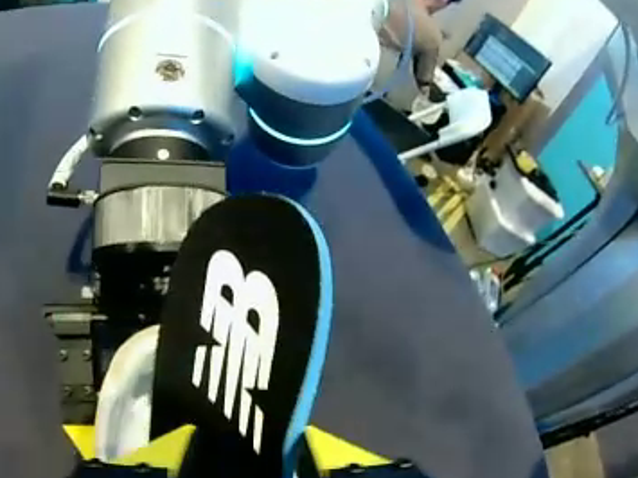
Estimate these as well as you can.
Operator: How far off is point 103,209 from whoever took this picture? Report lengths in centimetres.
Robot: 14.2 centimetres.
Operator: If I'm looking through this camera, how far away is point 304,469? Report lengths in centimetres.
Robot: 9.3 centimetres.
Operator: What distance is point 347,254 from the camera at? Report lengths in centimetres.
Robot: 38.9 centimetres.
